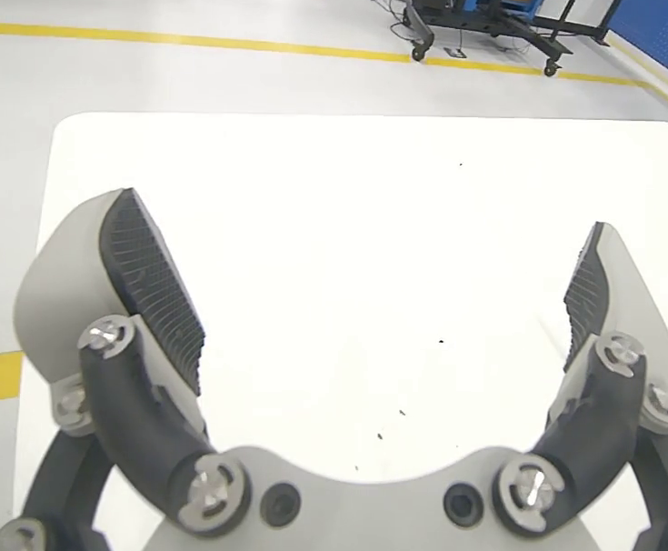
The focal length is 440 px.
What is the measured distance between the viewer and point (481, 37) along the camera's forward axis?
2706 mm

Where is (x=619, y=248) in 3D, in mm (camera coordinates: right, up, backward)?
(72, 6, -103)

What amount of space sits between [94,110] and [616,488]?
5.975 ft

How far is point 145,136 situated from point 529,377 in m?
0.413

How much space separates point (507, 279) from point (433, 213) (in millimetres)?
100

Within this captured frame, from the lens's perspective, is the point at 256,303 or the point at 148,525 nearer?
the point at 148,525

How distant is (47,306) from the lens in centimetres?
9.0

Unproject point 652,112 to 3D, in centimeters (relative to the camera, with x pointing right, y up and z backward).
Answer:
(219.1, 109.7, -262.3)

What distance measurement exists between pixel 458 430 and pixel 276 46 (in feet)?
7.272

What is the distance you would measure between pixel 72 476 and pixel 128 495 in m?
0.210

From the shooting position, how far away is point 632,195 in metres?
0.550

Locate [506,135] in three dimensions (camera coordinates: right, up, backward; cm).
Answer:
(24.4, 19.6, -57.5)

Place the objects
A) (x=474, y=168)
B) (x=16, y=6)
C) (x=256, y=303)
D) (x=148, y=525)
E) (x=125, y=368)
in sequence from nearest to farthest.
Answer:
(x=125, y=368), (x=148, y=525), (x=256, y=303), (x=474, y=168), (x=16, y=6)

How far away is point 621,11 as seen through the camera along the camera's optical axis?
3134 mm

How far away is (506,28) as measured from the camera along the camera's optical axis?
2.529m

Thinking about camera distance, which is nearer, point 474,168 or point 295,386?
point 295,386

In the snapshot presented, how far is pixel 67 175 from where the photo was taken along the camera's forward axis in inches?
14.94

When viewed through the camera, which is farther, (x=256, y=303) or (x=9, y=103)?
(x=9, y=103)

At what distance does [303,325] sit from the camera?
34.4cm

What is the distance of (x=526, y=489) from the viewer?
2.42 inches

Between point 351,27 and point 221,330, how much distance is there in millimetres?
2561

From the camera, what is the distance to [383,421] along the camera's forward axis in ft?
1.033

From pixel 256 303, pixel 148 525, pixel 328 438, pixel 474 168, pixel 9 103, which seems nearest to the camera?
pixel 148 525
